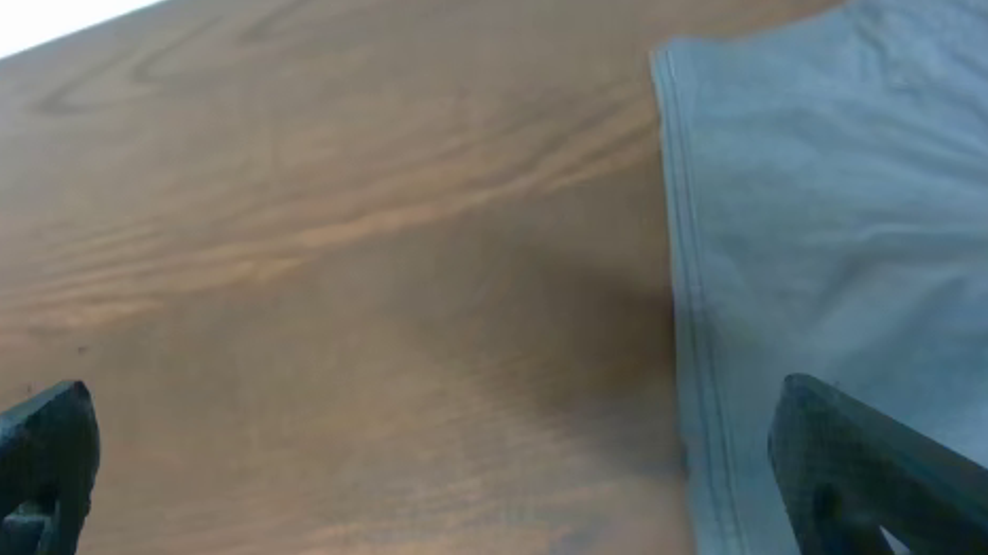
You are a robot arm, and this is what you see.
How much further along its pointing direction must the tool tip go to reach the level of the cloth at x=885, y=132? -> 0.260 metres.
Does the cloth at x=885, y=132 lie on the left-hand or right-hand side of the gripper? -> Right.
